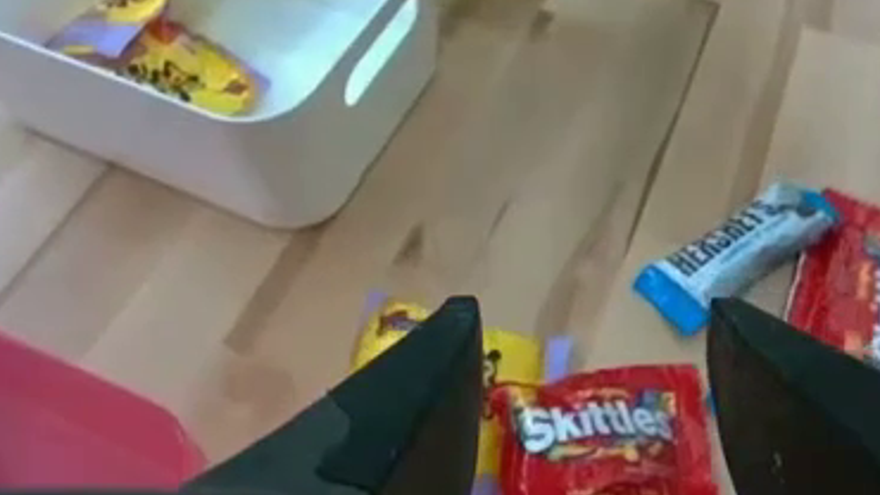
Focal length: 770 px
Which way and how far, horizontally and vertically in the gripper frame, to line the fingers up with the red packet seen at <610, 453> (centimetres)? Right: 1.7 centimetres, down: 11.1 centimetres
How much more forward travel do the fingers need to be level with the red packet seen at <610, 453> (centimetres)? 11.3 centimetres
